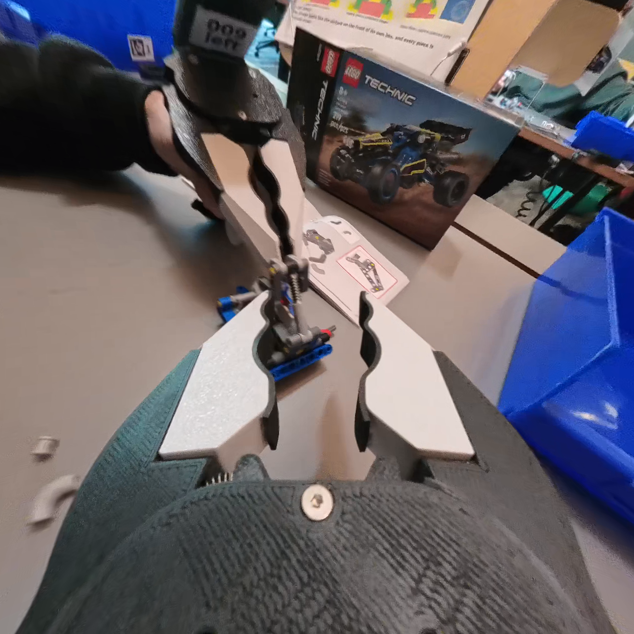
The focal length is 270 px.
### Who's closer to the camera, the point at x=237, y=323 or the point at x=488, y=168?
Going with the point at x=237, y=323.

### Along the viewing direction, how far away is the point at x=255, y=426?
That's 0.07 metres.

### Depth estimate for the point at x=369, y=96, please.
The camera is 0.28 metres from the point at x=369, y=96.

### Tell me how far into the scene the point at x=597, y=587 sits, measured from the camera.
It's about 0.16 metres away.

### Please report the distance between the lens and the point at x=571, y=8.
0.98 metres or so.

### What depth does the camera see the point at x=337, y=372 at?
0.21 metres from the camera.

